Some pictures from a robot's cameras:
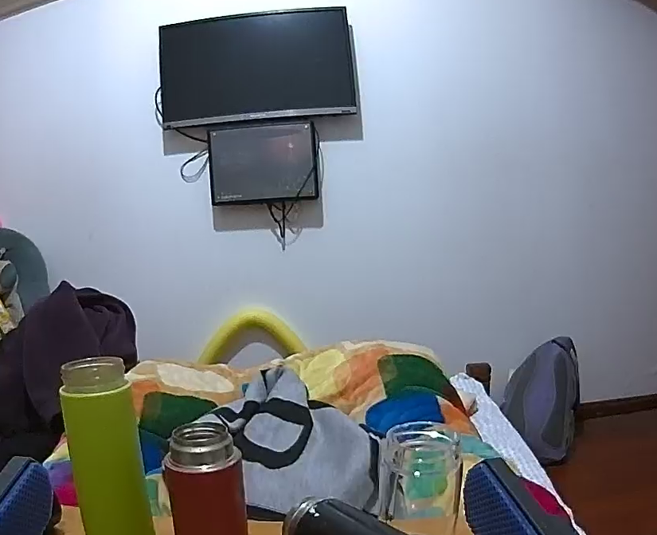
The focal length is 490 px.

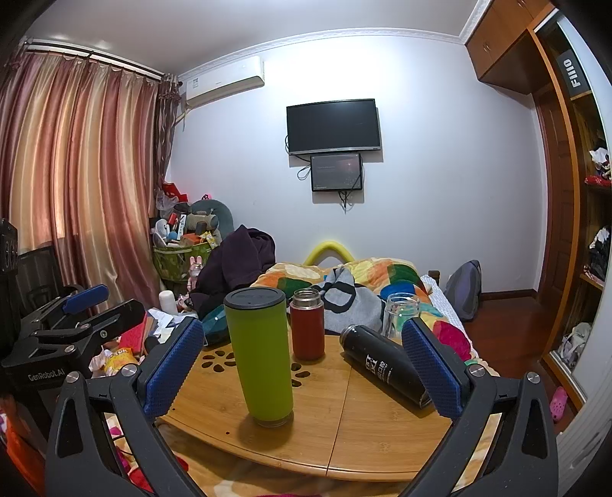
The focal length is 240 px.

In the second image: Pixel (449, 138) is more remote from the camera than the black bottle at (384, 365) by 1.19 m.
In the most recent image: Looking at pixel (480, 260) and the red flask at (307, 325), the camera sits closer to the red flask at (307, 325).
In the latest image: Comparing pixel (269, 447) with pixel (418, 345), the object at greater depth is pixel (269, 447).
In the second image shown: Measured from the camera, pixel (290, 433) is 0.24 m away.
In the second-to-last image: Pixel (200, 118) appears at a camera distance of 1.78 m.
